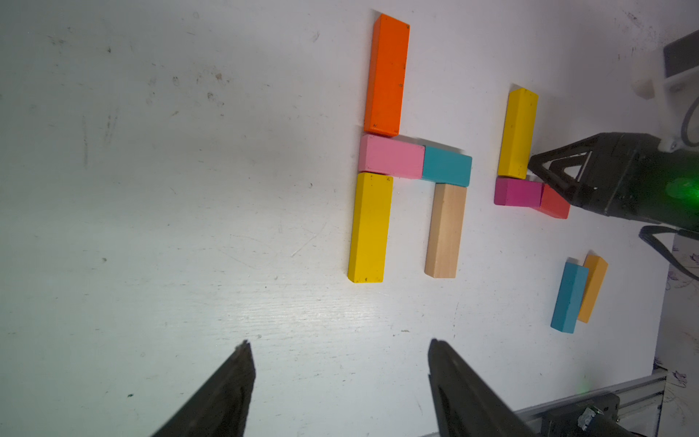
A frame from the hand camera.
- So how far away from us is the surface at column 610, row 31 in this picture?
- The surface at column 610, row 31 sits about 329 mm away.
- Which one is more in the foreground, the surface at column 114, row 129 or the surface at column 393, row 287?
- The surface at column 114, row 129 is nearer.
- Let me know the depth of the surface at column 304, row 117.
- It's roughly 195 mm from the lens.
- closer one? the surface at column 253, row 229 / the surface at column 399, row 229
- The surface at column 253, row 229 sits closer.
